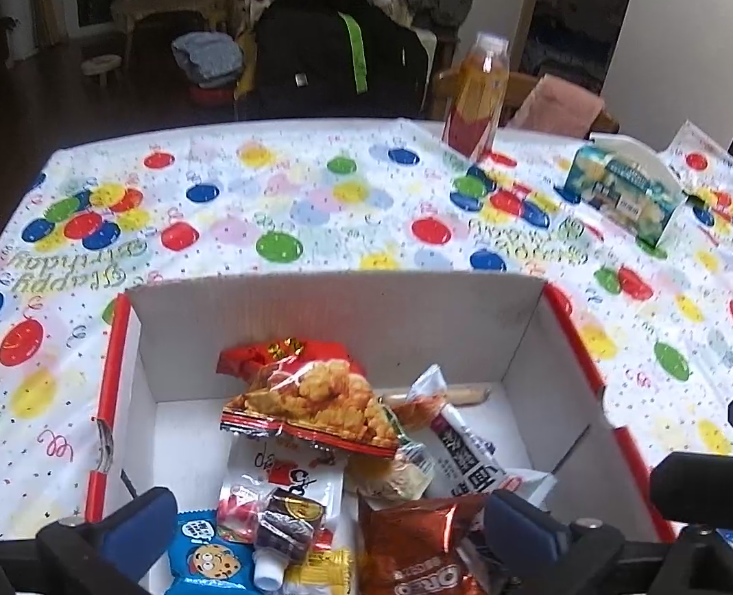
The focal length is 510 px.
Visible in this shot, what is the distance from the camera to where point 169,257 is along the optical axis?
46.5cm

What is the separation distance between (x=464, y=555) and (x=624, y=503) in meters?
0.101

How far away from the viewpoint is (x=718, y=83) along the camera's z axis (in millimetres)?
918

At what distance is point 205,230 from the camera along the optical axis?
0.504 m

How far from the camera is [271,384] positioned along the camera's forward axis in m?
0.269

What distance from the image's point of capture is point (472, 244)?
543mm

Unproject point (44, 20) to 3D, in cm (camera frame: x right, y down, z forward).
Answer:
(-278.7, -265.3, 345.2)

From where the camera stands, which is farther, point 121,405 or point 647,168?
point 647,168

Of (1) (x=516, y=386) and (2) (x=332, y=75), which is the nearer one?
(1) (x=516, y=386)

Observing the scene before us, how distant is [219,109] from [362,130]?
6.641 ft

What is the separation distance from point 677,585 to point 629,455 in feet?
0.678

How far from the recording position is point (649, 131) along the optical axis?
3.862ft

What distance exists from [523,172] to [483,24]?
5.952 feet

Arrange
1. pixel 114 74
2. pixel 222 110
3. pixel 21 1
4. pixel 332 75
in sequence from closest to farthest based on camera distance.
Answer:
1. pixel 332 75
2. pixel 222 110
3. pixel 114 74
4. pixel 21 1

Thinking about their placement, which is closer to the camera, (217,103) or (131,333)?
(131,333)

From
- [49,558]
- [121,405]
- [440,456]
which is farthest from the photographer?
[440,456]

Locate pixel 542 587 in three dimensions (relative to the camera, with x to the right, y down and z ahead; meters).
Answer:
(0.029, 0.045, 0.068)

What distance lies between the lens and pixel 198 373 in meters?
0.335

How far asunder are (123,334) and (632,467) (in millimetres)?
290

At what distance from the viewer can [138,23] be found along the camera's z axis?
111.53 inches

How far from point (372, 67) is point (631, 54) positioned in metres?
1.085

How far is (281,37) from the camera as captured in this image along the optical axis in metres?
1.812

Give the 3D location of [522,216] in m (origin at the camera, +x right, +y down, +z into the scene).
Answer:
(0.193, -0.104, 0.610)
